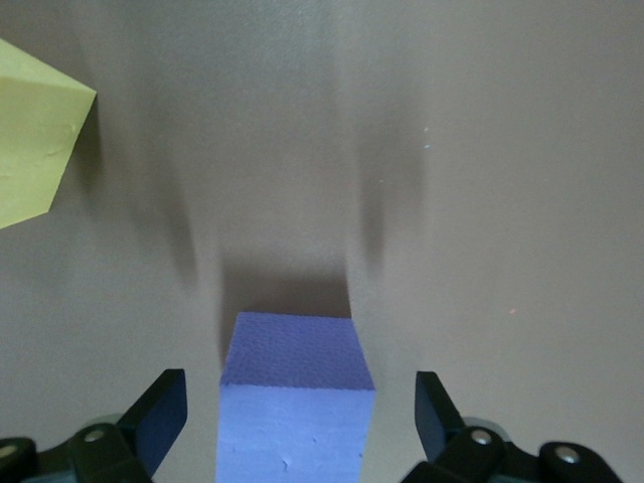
### is the purple block seen at (298, 391) down or up from the yellow block seen at (45, 106) in the photo? one word answer
Down.

### gripper close to the yellow block seen at (45, 106): should it move right or left to back off?
Right.

### Getting the yellow block seen at (45, 106) to the purple block seen at (298, 391) means moving it which way on screen, right or left?
Right.

